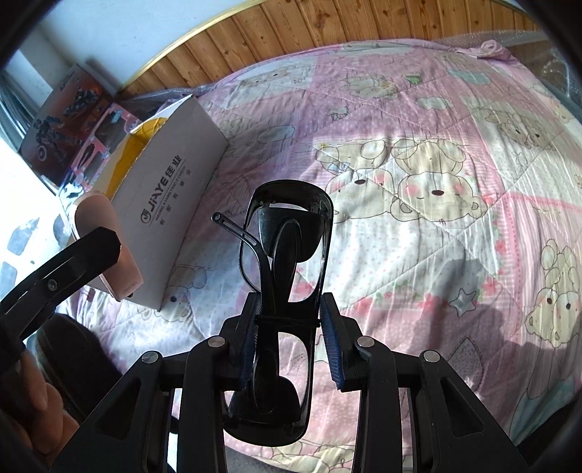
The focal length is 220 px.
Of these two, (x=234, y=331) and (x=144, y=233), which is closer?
(x=234, y=331)

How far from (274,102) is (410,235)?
14.43 inches

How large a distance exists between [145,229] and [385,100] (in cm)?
39.7

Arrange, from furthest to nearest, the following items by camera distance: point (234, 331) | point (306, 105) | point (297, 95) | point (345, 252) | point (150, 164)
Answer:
point (297, 95)
point (306, 105)
point (150, 164)
point (345, 252)
point (234, 331)

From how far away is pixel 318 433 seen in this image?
0.138 m

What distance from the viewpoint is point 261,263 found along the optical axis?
0.361 feet

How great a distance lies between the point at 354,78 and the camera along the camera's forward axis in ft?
1.120

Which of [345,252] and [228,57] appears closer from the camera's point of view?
[345,252]

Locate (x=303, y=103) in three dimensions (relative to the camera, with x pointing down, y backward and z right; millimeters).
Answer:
(-247, -349, 27)

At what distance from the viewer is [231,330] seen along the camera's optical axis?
0.083m

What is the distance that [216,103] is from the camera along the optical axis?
50.6 cm

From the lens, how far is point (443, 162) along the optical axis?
20.4 centimetres

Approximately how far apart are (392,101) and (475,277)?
11.20 inches

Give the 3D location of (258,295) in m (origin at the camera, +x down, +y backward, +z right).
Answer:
(0.027, -0.109, -0.015)

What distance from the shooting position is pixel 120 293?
0.300ft

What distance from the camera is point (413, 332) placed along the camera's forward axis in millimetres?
151

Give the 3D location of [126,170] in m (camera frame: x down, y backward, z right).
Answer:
(-0.153, -0.377, -0.352)

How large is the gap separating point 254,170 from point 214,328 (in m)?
0.215

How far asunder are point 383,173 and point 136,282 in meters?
0.247

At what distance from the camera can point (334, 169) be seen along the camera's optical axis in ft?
0.838

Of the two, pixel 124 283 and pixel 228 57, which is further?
pixel 228 57

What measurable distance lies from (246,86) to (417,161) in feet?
1.645

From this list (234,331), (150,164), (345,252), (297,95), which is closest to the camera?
(234,331)
